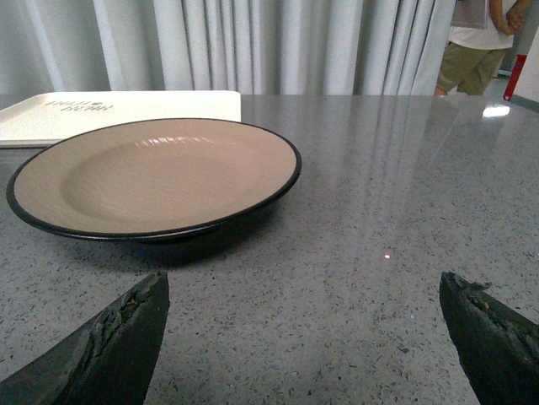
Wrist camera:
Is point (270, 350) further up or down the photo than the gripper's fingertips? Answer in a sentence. Point (270, 350) is further down in the photo.
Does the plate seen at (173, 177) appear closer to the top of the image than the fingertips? Yes.
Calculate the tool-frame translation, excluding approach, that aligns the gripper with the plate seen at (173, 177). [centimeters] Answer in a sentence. The in-plane displacement from the gripper axis to the plate seen at (173, 177) amounts to 9.9 cm left and 6.4 cm down.
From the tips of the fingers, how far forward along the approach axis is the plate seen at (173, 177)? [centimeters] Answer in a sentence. The forward offset of the plate seen at (173, 177) from the gripper's fingertips along the gripper's pointing direction is 20.8 cm.
